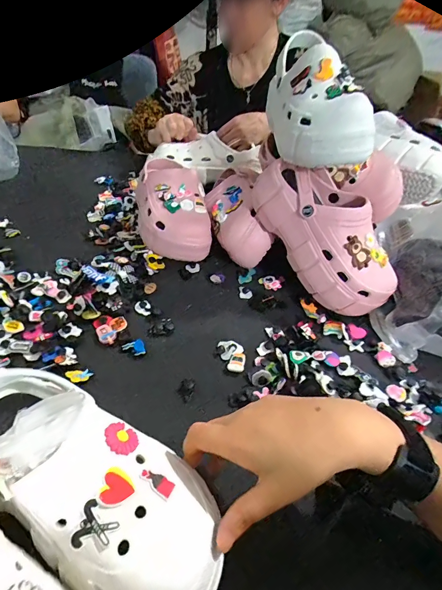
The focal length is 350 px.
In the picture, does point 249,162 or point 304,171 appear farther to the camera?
point 249,162

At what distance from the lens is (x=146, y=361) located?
0.438 metres

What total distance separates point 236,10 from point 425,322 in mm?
851

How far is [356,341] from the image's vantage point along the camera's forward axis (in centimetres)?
49.0

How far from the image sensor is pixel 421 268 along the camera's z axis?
19.47 inches

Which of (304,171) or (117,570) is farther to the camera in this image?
(304,171)

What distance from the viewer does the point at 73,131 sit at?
52.73 inches

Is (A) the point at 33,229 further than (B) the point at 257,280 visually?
Yes

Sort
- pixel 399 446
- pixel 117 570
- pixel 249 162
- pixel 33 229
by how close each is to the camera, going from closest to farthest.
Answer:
1. pixel 117 570
2. pixel 399 446
3. pixel 33 229
4. pixel 249 162

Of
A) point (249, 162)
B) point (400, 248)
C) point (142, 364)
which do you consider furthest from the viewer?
point (249, 162)

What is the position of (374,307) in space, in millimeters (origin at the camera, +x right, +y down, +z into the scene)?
(221, 18, 498)

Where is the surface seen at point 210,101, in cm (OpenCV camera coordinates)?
(-3.2, -56.4, 100.3)

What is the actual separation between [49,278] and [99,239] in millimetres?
124

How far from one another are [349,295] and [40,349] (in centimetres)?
41.6

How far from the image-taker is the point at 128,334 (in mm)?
462

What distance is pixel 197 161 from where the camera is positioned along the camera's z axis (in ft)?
2.474

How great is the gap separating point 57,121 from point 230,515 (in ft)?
4.997

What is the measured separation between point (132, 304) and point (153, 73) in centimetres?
193.1

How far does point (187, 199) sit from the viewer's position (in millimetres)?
563

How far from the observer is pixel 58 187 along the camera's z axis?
0.757 meters

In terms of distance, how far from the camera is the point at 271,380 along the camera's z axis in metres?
0.422

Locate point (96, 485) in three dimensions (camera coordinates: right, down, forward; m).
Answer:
(-0.087, 0.133, 0.241)

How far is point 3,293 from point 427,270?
0.597 m
